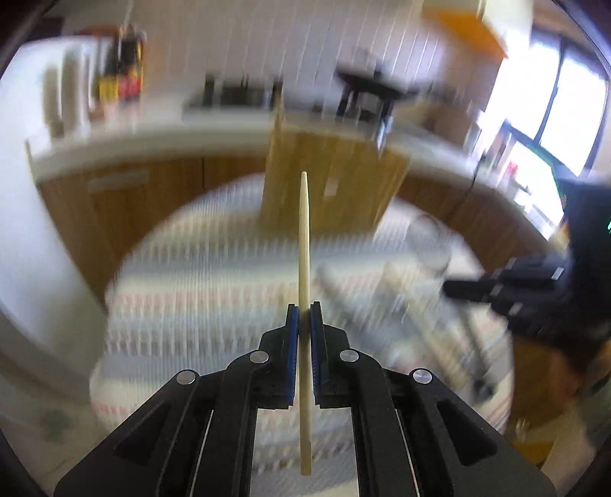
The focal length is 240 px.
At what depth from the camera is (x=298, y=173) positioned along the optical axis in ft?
0.825

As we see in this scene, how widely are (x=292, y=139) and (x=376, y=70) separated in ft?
2.185

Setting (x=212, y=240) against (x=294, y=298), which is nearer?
(x=294, y=298)

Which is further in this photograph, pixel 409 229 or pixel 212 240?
pixel 409 229

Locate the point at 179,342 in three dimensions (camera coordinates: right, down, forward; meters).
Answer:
(-0.123, 0.086, 0.194)

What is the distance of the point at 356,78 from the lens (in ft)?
1.793

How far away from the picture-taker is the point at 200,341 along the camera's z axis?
201 mm

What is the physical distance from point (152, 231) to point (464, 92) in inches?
65.97

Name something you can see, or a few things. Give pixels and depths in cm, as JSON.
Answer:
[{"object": "chopstick", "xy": [304, 268], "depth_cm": 13.4}]

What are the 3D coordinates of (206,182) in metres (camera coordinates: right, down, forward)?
(-0.188, -0.136, 0.400)

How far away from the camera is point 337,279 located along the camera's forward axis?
29.2 cm

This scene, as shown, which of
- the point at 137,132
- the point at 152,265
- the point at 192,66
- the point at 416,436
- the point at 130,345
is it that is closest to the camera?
the point at 416,436

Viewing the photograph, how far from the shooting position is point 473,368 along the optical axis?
0.229 m

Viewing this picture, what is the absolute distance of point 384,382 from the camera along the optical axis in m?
0.062

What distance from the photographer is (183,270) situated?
0.820ft

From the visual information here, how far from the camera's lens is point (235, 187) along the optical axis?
14.97 inches

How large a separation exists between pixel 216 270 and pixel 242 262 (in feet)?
0.111

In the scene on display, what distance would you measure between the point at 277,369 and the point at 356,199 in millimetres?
261
